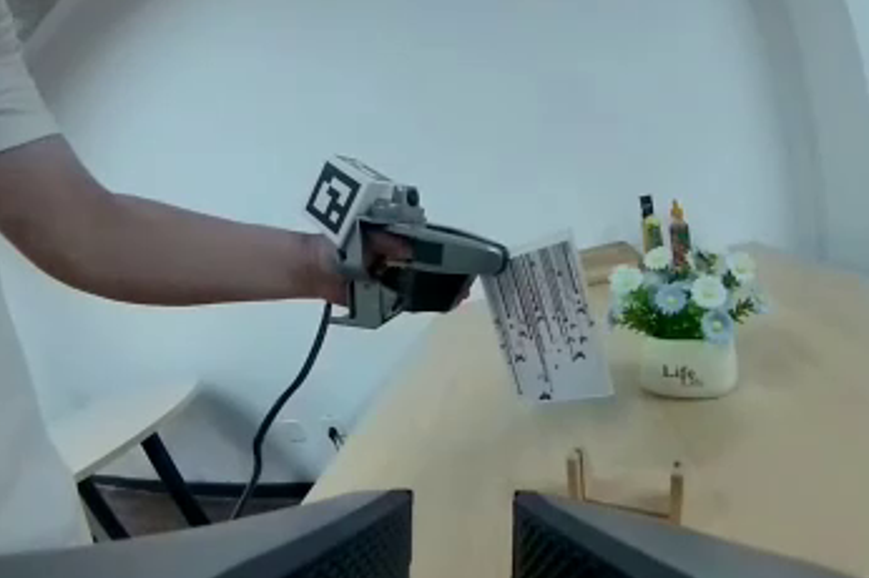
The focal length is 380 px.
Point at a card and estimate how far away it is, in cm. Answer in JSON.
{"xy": [548, 335], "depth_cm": 30.2}
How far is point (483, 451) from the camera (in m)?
0.440
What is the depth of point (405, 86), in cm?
99.6
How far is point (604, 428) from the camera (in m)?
0.419
